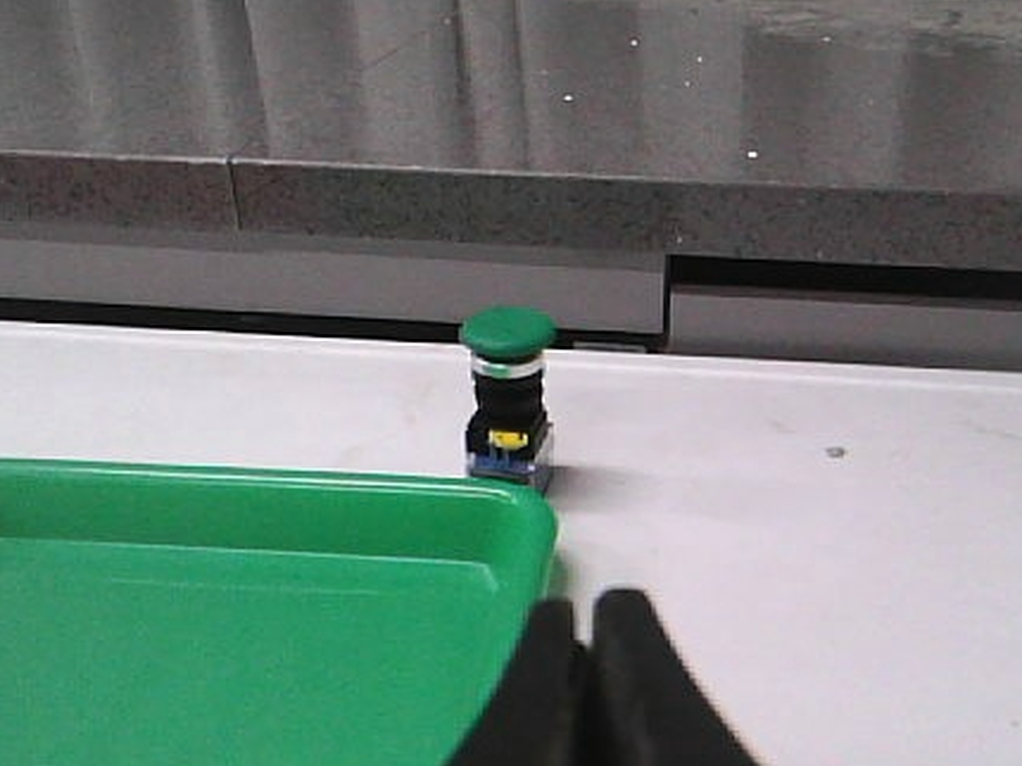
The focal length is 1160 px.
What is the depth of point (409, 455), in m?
0.52
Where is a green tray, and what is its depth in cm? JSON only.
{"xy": [141, 702], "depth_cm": 37.5}
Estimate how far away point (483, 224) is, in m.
0.59
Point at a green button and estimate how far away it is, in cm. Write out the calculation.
Pixel: (505, 331)
Edges: (462, 334), (554, 334)
Size in pixels = 554 - 462 = 92 px
Physical size: about 3.6 cm
Depth = focal length * physical size / size in pixels = 1160 * 3.6 / 92 = 45.4 cm
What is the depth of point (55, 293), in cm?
65.8
